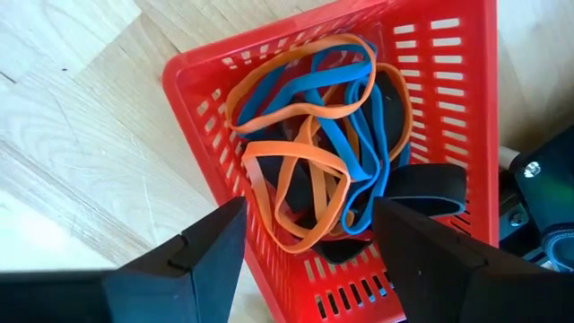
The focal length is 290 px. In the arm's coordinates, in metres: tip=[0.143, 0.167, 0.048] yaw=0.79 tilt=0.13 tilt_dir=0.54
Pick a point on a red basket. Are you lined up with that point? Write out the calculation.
Red basket: pixel (437, 37)
Going straight down, the gripper lands at: (298, 171)
Gap right in the image ≈ 0.057 m
Gap up in the image ≈ 0.061 m
Image right, in the arm's axes = (cos(yaw), sin(yaw)) = (cos(0.79), sin(0.79)) = (0.704, 0.710)
Image up, in the arm's axes = (-sin(yaw), cos(yaw)) = (-0.710, 0.704)
Move = gap right × image right + gap up × image up = 0.057 × (0.704, 0.710) + 0.061 × (-0.710, 0.704) = (-0.003, 0.083) m
New position = tip + move = (0.143, 0.167) + (-0.003, 0.083) = (0.140, 0.250) m
Distance to move = √((-0.003)² + 0.083²) = 0.083 m
Lined up (within 0.02 m)? 0.083 ≥ 0.02, so no
